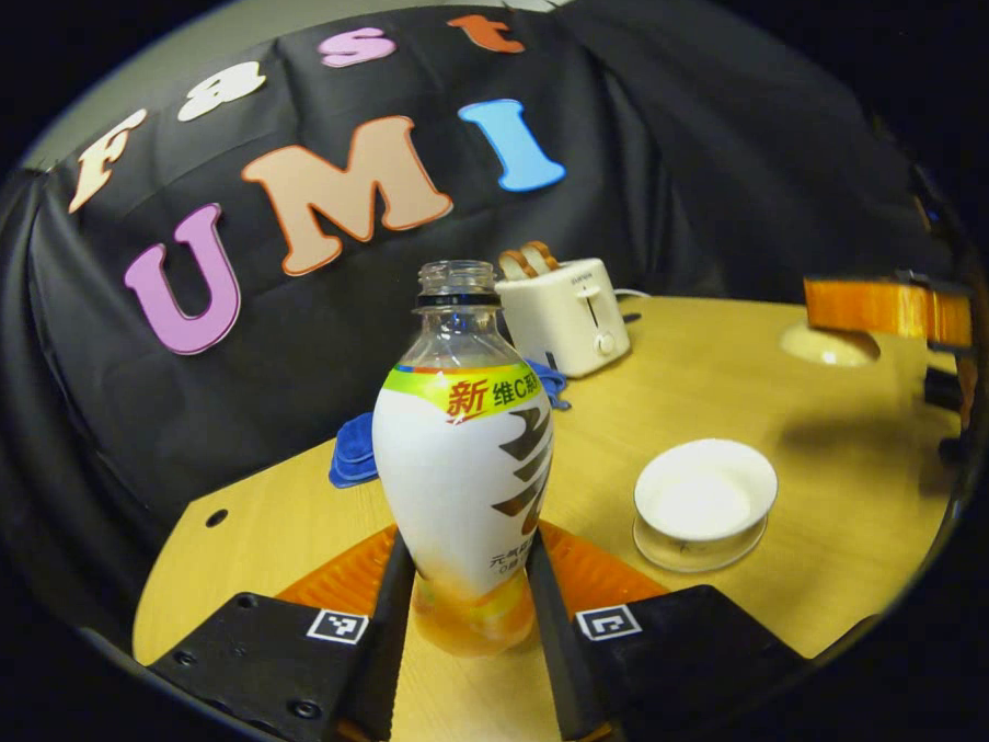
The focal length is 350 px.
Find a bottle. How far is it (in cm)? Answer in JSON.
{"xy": [462, 414], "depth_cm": 8.7}
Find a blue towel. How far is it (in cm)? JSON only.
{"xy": [355, 466], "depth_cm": 43.7}
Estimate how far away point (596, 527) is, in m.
0.22
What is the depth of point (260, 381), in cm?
60.1
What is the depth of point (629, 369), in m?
0.44
